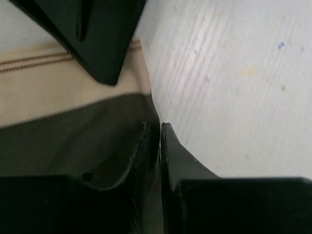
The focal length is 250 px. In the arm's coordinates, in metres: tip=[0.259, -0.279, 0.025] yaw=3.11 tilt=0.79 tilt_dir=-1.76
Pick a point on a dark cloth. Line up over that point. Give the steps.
Dark cloth: pixel (60, 134)
Where the gripper would land: (154, 120)
Offset right in the image: about -0.059 m
Offset up in the image: about -0.006 m
Image right, in the arm's axes = (cos(yaw), sin(yaw)) = (cos(3.11), sin(3.11)) = (-1.000, 0.032)
Image up, in the arm's axes = (-sin(yaw), cos(yaw)) = (-0.032, -1.000)
Move = offset right * image right + offset up * image up = -0.059 * (-1.000, 0.032) + (-0.006) * (-0.032, -1.000) = (0.059, 0.004) m
New position = tip + move = (0.259, -0.279) + (0.059, 0.004) = (0.318, -0.275) m
Length of the move = sqrt(0.059^2 + 0.004^2) = 0.059 m
Lined up before moving (within 0.02 m)? 0.059 >= 0.02, so no
